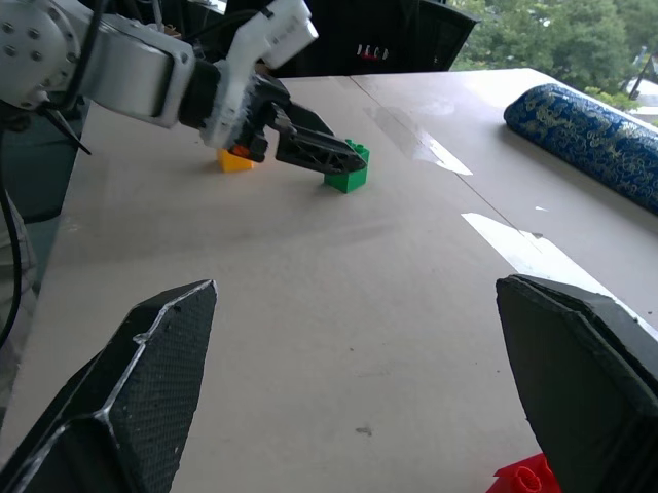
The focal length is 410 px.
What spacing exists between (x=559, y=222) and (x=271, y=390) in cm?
34.0

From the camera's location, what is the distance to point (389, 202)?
1.322 feet

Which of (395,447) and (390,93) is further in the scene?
(390,93)

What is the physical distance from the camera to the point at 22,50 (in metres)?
0.243

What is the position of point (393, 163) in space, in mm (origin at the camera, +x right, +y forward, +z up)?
(80, 466, 95)

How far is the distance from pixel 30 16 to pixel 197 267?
0.185 meters

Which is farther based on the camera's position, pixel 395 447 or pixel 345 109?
pixel 345 109

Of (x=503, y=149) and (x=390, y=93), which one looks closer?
(x=503, y=149)

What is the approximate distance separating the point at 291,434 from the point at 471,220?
27.1cm

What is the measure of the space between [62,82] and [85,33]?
0.037 m

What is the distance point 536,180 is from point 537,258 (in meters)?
0.160

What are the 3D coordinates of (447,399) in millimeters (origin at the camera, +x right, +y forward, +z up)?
(73, 239, -91)

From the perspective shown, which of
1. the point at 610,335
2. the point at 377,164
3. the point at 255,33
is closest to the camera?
the point at 610,335

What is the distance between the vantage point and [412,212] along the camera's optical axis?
0.394 m

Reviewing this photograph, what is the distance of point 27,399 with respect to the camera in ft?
0.708

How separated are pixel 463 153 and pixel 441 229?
0.177m

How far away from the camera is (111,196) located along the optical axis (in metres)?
0.366

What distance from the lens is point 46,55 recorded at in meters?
0.247

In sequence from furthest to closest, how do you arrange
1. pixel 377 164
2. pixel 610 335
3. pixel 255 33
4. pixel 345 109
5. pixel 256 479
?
pixel 345 109 > pixel 377 164 > pixel 255 33 > pixel 256 479 > pixel 610 335

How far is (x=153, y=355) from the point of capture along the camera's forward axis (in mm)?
68

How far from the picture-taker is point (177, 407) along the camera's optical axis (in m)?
0.076

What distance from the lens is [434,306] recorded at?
0.299 metres

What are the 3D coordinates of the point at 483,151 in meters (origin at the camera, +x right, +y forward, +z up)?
(0.206, 0.520, 0.123)
